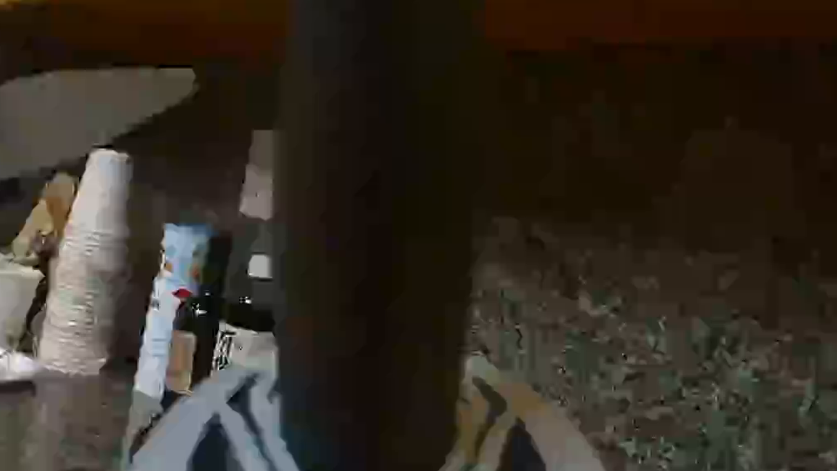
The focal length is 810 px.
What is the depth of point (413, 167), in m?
0.078
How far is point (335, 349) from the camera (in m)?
0.082
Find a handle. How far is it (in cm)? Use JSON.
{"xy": [375, 161], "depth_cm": 7.8}
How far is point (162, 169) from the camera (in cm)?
117.6
